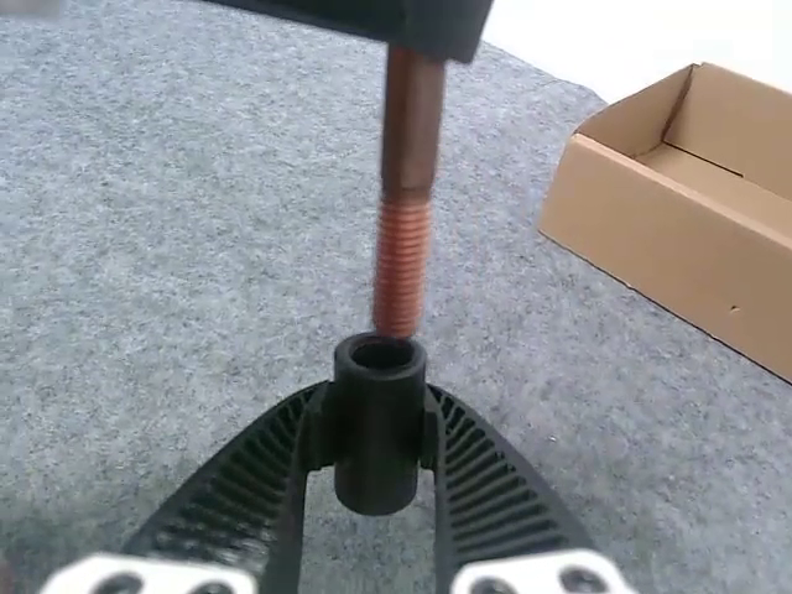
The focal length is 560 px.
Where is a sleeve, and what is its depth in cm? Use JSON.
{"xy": [374, 438], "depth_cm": 11.8}
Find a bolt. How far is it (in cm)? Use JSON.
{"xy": [407, 210], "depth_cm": 10.4}
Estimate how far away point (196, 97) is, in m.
0.42
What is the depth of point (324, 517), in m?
0.21
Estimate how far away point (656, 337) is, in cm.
29.8
